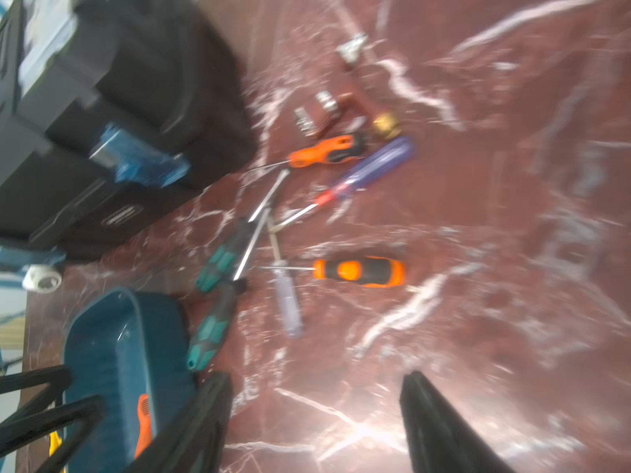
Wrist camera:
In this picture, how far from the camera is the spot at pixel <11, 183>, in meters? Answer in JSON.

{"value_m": 0.252}

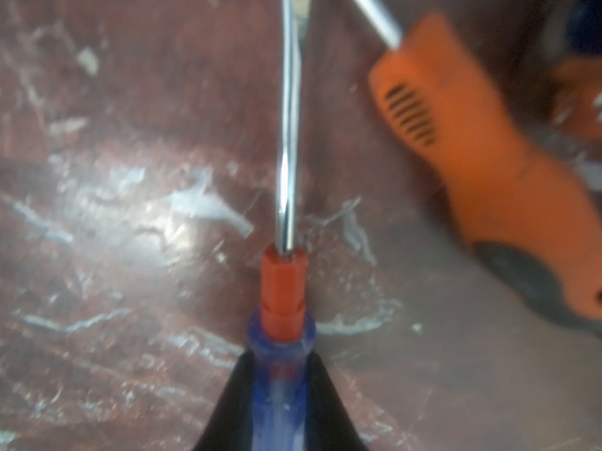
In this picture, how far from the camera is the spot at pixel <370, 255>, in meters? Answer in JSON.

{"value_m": 0.083}

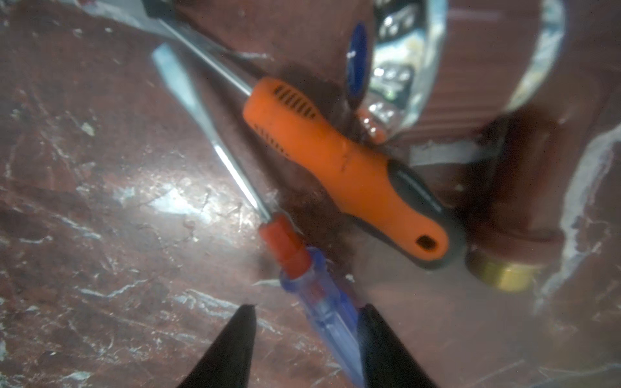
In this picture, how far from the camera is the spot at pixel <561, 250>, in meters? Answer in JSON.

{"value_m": 0.071}

